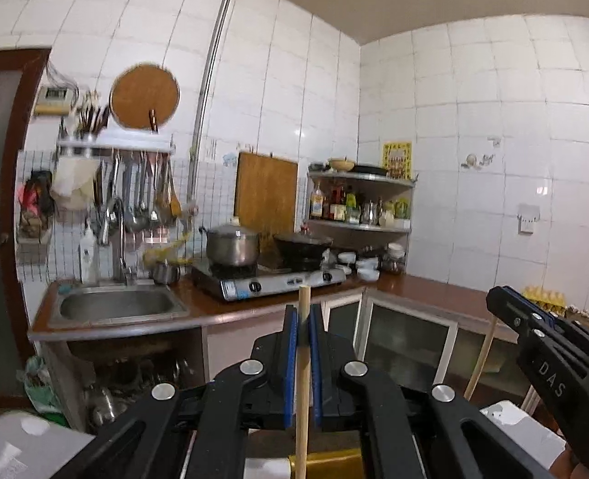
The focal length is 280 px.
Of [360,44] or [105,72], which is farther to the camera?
[360,44]

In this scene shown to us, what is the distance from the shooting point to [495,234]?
1.41 m

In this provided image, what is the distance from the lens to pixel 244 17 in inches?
54.51

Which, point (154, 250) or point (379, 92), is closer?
point (154, 250)

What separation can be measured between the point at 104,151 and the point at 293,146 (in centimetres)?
117.6

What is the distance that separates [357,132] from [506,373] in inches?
80.18

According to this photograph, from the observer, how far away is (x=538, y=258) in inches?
46.57

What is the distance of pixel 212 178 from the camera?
4.790 ft

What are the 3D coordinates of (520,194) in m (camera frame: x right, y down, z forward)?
(1.348, -0.278, 1.270)

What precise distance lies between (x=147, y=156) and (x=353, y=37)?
204.1cm

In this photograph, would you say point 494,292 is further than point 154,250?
No

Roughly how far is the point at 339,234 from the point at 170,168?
127.8 cm

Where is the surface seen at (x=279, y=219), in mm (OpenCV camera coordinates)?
(-94, -126, 1764)

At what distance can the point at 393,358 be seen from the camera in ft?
4.53

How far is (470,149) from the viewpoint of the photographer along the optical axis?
1.51m

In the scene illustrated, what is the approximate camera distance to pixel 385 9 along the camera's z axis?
1.51 m

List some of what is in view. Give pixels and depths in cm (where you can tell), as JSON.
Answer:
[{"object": "grey table", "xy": [24, 455]}, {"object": "upright wooden chopstick", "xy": [301, 410]}, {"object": "sink", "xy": [118, 305], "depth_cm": 89.0}]

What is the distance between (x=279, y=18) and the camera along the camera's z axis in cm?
155.0
